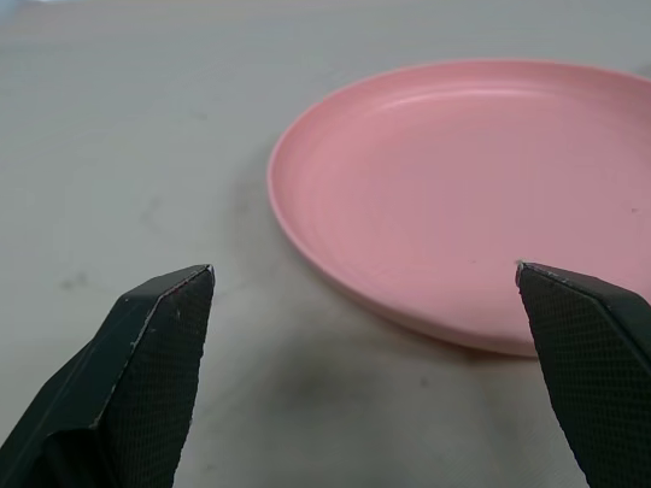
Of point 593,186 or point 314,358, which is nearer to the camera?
point 314,358

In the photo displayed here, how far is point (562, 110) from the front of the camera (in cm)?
24.4

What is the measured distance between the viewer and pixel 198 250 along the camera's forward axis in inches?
7.71

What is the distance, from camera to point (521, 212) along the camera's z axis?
0.630 feet

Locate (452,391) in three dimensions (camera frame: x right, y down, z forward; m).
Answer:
(0.037, 0.043, 0.138)

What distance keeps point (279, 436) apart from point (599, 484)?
0.081 meters

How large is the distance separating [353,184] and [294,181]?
0.088 feet

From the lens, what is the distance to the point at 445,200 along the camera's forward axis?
0.202 meters

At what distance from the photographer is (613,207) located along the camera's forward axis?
0.617 feet

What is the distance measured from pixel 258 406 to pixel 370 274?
60mm

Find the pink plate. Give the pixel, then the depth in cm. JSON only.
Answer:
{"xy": [492, 189], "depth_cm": 20.5}

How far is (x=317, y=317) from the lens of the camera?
0.536ft

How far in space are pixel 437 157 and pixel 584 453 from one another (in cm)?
16.6

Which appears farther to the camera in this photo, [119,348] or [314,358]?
[314,358]

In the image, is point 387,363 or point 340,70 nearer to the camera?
point 387,363

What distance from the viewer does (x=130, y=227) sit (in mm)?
211

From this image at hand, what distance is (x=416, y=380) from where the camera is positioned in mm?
142

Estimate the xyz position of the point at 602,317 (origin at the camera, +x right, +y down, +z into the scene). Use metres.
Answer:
(0.043, 0.012, 0.074)
